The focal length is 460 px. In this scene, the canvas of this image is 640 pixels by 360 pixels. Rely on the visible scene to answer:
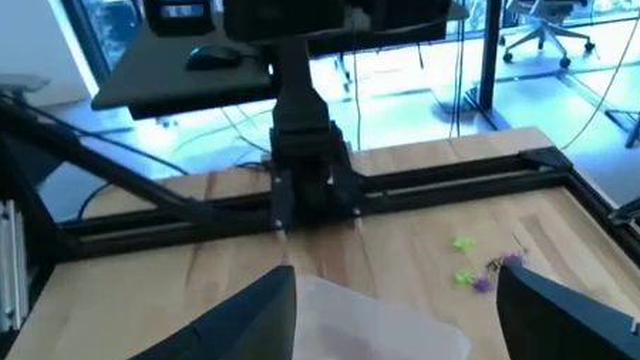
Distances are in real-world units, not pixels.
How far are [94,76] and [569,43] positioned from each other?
139.46 inches

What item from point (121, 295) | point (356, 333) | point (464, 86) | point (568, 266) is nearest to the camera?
point (356, 333)

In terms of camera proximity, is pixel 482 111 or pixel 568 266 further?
pixel 482 111

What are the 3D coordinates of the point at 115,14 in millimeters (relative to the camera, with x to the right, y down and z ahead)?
(-1426, -1156, 3431)

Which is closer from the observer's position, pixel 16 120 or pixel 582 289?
pixel 582 289

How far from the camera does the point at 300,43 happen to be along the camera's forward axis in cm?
59.4

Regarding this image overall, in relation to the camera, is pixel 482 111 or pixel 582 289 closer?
pixel 582 289

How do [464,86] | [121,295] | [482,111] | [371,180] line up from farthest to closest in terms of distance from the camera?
[464,86] > [482,111] > [371,180] > [121,295]

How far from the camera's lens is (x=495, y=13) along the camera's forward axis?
245.0 centimetres

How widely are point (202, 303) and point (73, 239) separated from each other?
0.771 ft

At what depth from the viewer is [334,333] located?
0.487 meters

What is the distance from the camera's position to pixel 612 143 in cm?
230.3

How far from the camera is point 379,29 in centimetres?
26.0

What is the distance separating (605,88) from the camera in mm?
2807

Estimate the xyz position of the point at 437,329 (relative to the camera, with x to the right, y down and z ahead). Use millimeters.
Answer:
(107, 135, 403)

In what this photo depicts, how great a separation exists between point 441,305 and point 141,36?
1153 mm

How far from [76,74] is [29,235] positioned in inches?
123.88

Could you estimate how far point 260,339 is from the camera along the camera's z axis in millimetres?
77

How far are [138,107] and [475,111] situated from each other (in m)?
2.192

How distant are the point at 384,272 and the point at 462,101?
251.9cm

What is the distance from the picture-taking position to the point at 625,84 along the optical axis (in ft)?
9.249

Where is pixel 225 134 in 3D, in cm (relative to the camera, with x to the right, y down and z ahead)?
(-54.8, -26.4, 279.2)

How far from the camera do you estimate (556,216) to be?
60.0 cm
